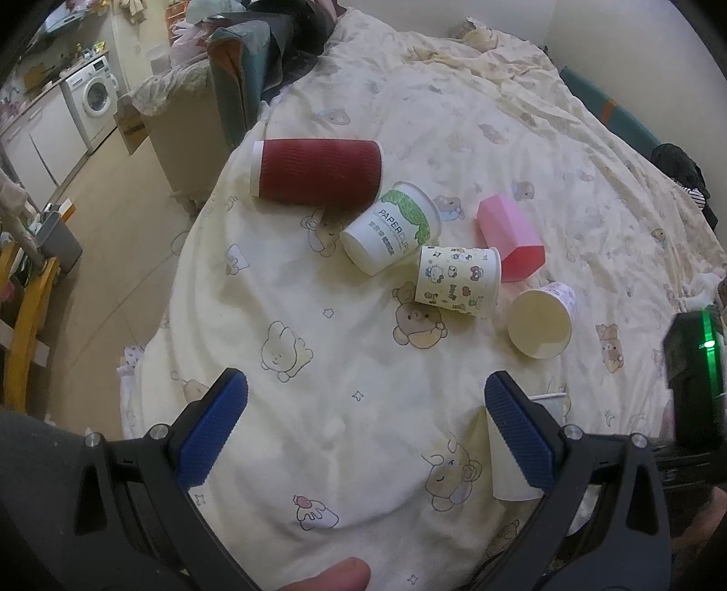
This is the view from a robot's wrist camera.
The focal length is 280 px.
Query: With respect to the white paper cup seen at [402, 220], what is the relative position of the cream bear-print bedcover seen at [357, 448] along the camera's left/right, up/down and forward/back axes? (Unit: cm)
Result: Left: 4.0 cm, down: 17.5 cm, back: 7.2 cm.
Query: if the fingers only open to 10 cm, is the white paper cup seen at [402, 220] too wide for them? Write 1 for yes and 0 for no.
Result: 0
